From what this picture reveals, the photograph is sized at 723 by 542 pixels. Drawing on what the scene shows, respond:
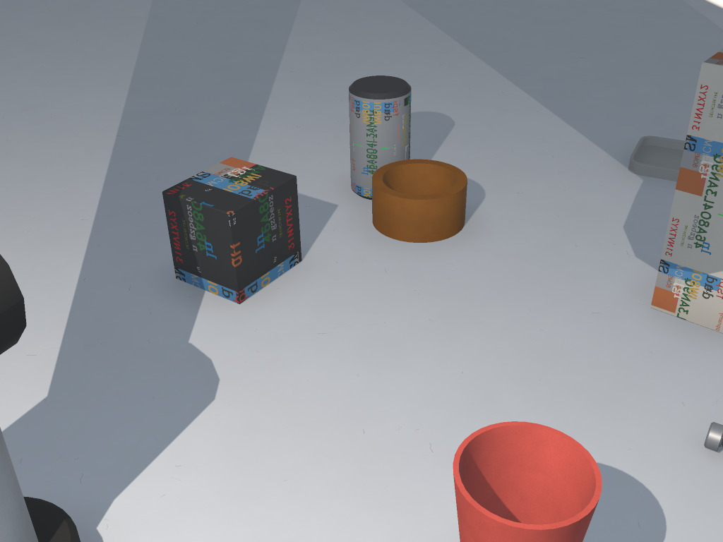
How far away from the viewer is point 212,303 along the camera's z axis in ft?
2.348

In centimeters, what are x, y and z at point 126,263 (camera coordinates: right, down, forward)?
(-22.7, -0.7, 77.8)

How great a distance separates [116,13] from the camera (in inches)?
63.77

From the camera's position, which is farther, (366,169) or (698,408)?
(366,169)

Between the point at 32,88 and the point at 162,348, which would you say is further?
the point at 32,88

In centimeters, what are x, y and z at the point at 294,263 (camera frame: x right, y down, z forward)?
(-6.4, -0.7, 76.6)

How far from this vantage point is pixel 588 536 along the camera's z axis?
0.491 m

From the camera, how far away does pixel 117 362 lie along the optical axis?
64.6cm

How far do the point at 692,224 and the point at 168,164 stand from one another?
60.8cm

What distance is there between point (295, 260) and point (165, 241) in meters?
0.145

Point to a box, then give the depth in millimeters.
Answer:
[234,228], 676 millimeters

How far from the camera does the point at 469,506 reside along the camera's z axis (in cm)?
39.4

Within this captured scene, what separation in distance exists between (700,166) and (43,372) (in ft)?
1.764

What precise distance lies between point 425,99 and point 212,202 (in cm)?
55.8

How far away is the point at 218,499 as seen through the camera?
52.1 cm

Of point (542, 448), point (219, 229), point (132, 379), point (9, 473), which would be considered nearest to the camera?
point (9, 473)

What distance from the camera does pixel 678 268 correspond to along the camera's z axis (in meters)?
0.667

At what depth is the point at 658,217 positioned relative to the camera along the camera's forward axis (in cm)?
84.2
